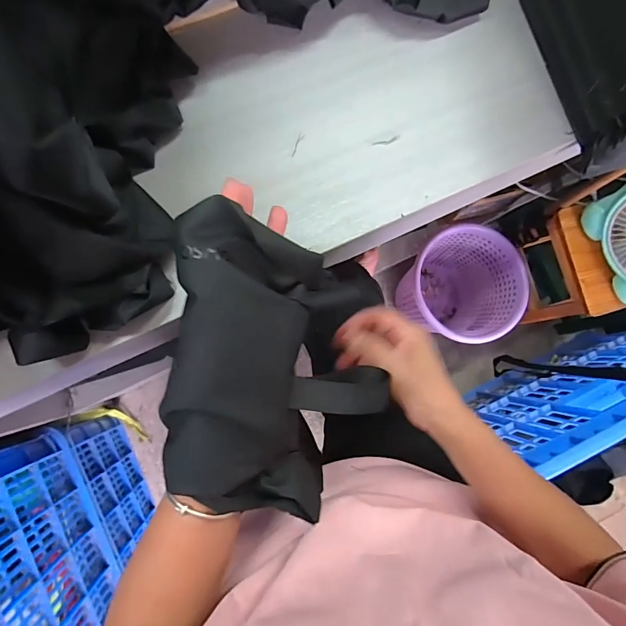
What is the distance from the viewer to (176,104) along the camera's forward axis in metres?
0.402

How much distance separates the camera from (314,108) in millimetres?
429

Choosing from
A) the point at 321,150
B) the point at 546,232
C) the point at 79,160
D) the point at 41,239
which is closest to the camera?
the point at 79,160

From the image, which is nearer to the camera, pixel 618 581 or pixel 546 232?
pixel 618 581

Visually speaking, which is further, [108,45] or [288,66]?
[288,66]

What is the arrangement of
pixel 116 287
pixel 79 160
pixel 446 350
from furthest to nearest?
pixel 446 350 → pixel 116 287 → pixel 79 160

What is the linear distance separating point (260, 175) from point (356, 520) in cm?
34.3

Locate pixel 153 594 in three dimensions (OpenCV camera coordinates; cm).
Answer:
(-11.7, 20.7, 28.7)

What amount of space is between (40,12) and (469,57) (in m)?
0.423

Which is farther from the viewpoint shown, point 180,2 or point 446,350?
point 446,350

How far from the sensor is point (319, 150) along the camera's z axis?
1.390 feet

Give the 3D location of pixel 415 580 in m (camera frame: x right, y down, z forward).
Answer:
(0.069, 0.181, 0.265)

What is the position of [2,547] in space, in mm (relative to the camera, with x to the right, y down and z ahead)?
(-433, 326, 545)

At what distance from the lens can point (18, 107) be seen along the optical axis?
208 mm

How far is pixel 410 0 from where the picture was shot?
0.431 meters

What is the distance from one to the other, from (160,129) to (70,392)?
0.683 m

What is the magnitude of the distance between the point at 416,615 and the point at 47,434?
0.758 meters

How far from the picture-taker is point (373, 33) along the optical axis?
0.447 m

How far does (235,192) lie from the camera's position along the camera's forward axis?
27.9 cm

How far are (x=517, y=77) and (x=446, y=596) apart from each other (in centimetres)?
52.3

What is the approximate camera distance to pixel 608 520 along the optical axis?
103.6 centimetres

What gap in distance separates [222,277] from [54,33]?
22.6 centimetres

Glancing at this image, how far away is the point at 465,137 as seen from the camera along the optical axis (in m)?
0.444
